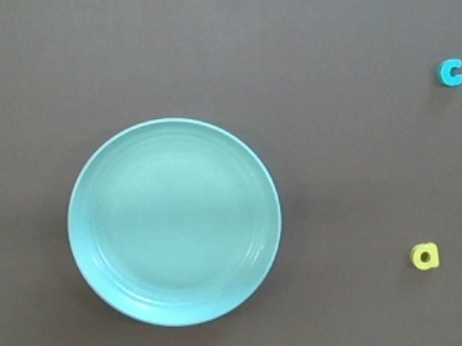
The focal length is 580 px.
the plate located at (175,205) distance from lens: 0.552 m
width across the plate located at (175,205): 0.196 m
